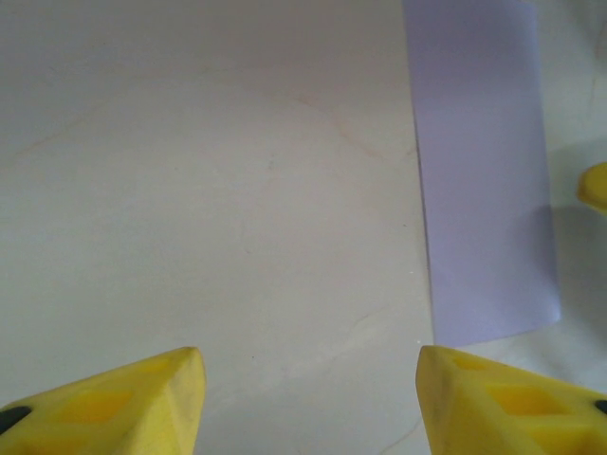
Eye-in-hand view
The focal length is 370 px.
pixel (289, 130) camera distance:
6.7 inches
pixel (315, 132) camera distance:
6.9 inches
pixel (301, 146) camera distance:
6.8 inches
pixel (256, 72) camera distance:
6.5 inches
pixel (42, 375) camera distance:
5.2 inches
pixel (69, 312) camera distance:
5.3 inches
